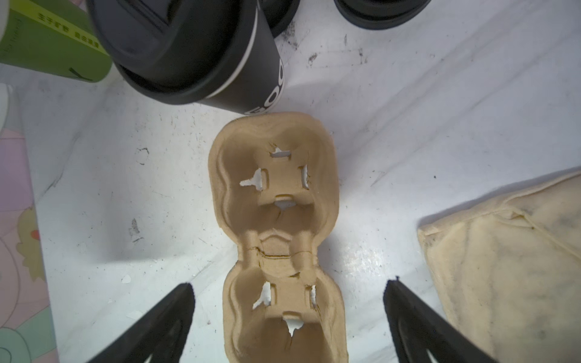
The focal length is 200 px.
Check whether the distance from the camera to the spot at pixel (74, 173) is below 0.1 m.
No
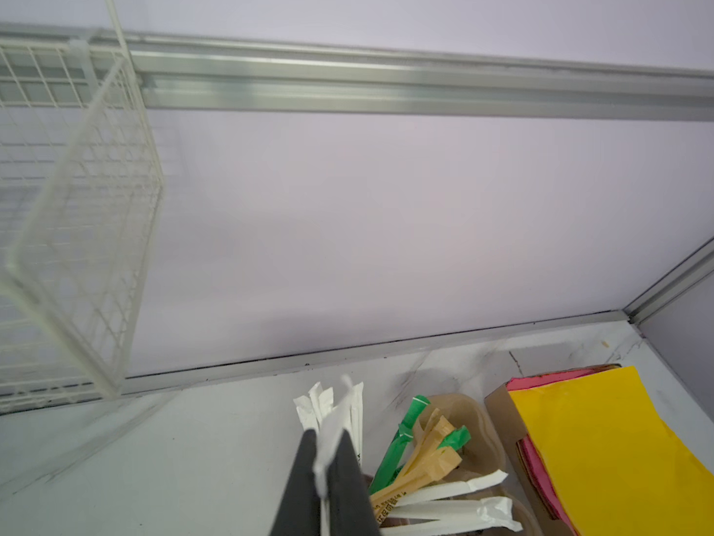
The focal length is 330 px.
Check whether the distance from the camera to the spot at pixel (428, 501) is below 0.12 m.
No
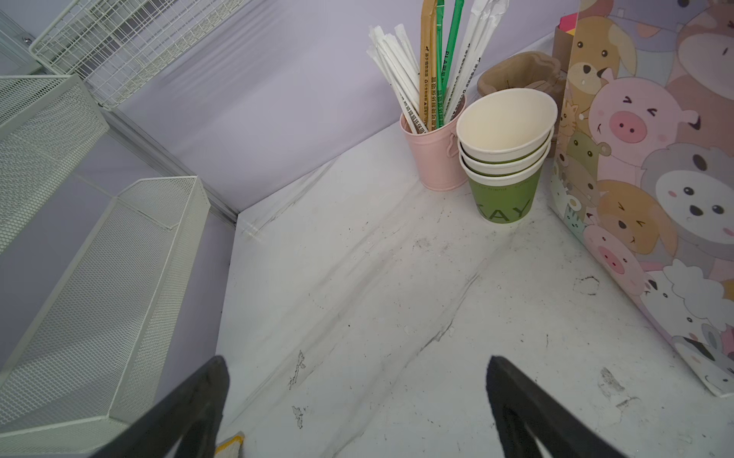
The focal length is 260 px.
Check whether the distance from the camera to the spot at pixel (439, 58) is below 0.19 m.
No
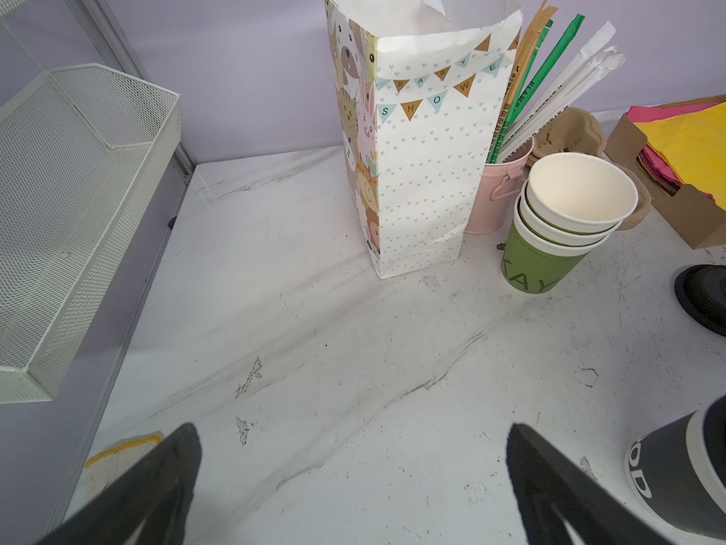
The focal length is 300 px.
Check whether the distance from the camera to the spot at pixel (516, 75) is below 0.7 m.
Yes
